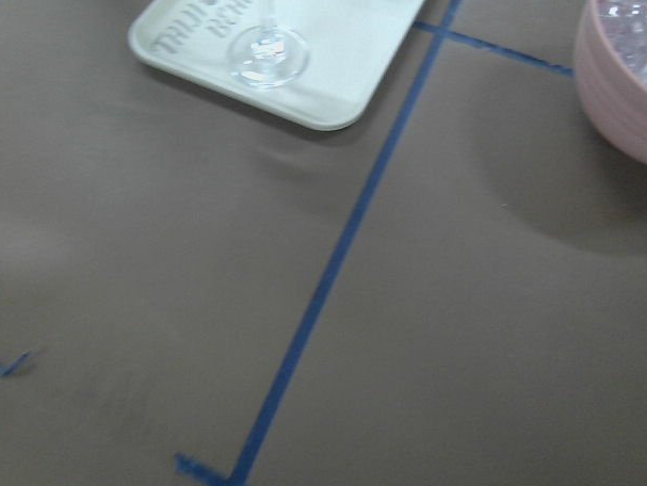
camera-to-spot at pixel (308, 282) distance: 14.0 in
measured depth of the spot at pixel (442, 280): 14.1 in
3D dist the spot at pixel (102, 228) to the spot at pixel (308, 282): 6.3 in
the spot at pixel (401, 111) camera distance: 16.5 in
